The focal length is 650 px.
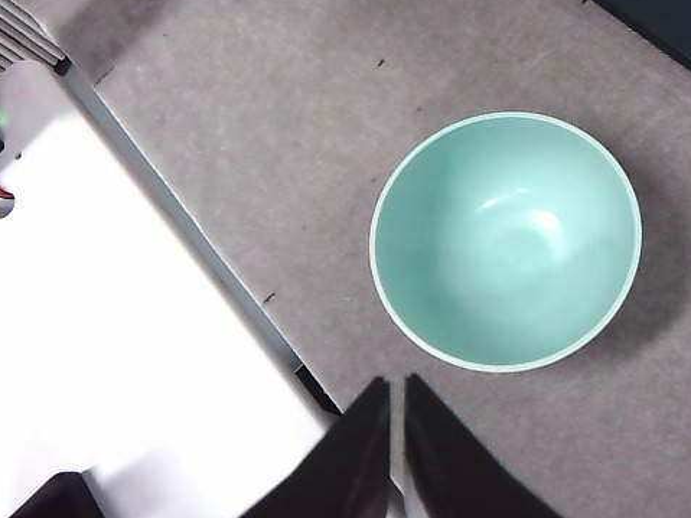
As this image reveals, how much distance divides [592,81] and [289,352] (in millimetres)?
225

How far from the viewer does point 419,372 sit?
1.111ft

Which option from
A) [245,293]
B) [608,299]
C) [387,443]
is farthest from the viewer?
[245,293]

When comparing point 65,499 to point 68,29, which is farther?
point 68,29

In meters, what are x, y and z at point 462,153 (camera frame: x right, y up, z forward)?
(0.057, 0.052, 0.316)

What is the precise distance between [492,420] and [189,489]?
0.170m

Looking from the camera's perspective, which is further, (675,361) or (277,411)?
(277,411)

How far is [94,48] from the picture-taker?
1.606ft

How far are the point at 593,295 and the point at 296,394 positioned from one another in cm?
16.6

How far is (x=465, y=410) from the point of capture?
1.066 ft

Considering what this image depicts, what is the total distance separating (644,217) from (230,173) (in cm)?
24.5

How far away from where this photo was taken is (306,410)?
354 millimetres

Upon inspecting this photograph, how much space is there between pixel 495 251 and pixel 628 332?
7.5cm

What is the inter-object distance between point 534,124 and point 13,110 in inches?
15.57

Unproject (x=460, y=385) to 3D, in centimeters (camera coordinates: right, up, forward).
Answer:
(5.9, -6.5, 32.9)

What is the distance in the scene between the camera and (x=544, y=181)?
0.320 metres

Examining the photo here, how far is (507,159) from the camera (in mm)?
319

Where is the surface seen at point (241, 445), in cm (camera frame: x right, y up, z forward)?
(-5.6, -10.1, 36.2)

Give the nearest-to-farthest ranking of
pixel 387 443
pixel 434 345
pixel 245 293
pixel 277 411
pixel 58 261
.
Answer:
pixel 387 443
pixel 434 345
pixel 277 411
pixel 245 293
pixel 58 261

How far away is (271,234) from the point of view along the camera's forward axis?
392 mm

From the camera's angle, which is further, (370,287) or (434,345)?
(370,287)

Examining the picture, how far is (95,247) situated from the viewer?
438 mm

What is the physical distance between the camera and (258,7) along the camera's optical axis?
0.443 metres
